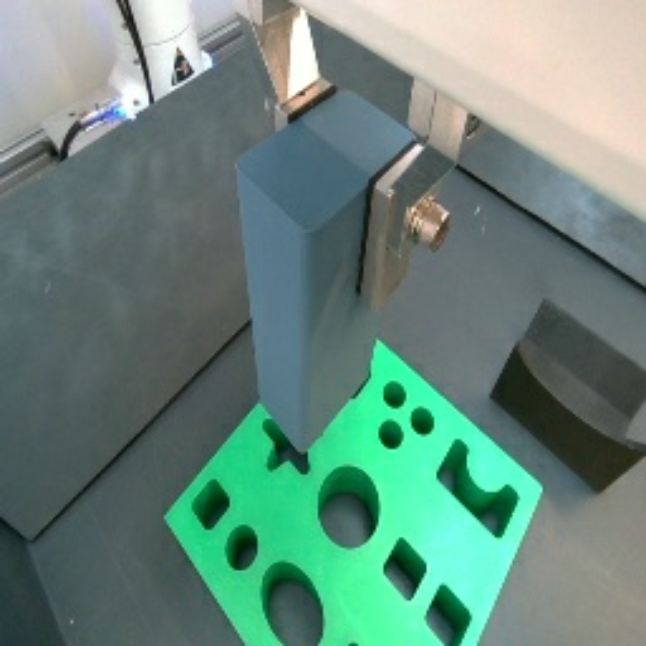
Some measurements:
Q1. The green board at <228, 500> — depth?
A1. approx. 36.9 cm

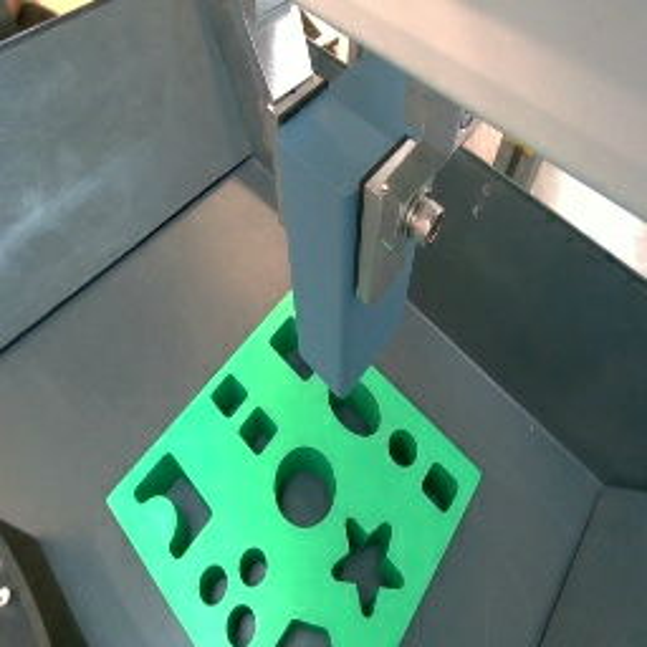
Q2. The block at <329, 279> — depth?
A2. approx. 13.8 cm

